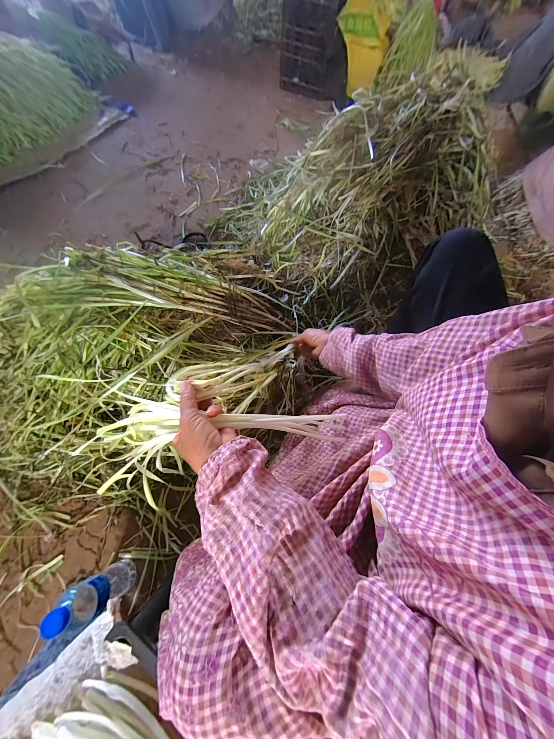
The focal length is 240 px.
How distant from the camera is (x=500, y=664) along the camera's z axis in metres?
0.120

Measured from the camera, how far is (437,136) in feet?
2.157

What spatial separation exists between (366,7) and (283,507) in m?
2.489

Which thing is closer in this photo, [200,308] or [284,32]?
[200,308]

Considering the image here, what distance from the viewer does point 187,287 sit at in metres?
0.565

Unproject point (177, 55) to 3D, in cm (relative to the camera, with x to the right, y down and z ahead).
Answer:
(-70.3, -221.1, 171.7)

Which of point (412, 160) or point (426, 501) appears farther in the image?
point (412, 160)

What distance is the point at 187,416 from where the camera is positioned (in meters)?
0.283

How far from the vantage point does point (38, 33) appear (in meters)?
1.261

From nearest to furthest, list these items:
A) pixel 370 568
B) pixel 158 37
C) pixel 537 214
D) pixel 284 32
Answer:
1. pixel 370 568
2. pixel 537 214
3. pixel 284 32
4. pixel 158 37

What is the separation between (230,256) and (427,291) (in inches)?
22.19

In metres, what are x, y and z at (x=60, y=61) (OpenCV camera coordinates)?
(-1.129, -1.602, 1.271)

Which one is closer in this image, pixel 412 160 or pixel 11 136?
pixel 412 160

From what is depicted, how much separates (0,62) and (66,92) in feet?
0.788

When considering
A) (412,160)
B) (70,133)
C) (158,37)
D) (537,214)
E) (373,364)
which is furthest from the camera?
(158,37)

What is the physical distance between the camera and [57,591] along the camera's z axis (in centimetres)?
52.3

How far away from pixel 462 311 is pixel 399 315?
10.2 cm

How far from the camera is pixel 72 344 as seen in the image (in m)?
0.488

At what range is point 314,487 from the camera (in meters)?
0.324

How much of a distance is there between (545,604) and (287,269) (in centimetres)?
85.5

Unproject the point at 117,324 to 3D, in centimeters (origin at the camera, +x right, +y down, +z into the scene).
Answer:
(-33.1, -9.3, 50.6)

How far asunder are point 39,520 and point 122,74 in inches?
95.18

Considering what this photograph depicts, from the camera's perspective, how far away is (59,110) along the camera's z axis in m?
1.249
